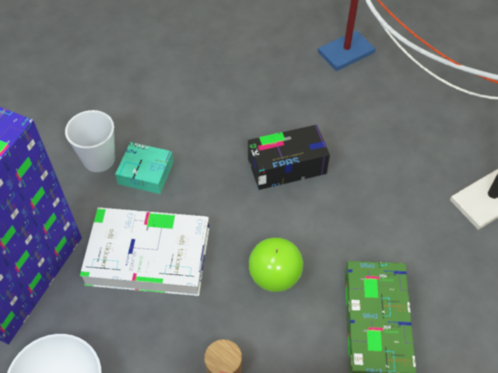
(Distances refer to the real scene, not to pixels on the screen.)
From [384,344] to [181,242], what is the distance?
0.338m

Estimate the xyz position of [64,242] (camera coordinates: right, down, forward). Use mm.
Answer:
(-283, 86, 1042)

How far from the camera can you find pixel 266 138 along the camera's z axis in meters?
1.135

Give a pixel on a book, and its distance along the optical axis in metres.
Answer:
(146, 251), 1.043 metres

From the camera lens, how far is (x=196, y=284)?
3.317ft

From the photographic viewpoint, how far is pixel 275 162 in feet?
3.637

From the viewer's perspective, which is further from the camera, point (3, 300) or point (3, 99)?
point (3, 99)

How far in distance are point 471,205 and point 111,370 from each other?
2.039ft

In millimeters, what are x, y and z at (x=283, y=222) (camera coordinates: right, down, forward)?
(57, 59, 1110)

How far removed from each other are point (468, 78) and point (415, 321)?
51.9 centimetres

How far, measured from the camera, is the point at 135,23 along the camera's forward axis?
1.372 metres

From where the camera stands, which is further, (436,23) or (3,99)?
(436,23)

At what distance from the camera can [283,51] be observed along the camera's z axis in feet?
4.357

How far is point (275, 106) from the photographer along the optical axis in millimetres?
1249

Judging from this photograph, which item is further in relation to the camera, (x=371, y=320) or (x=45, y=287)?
(x=45, y=287)

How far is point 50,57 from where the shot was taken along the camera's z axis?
1319 mm

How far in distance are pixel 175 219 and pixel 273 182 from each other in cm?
18.0

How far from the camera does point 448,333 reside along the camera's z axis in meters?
1.003
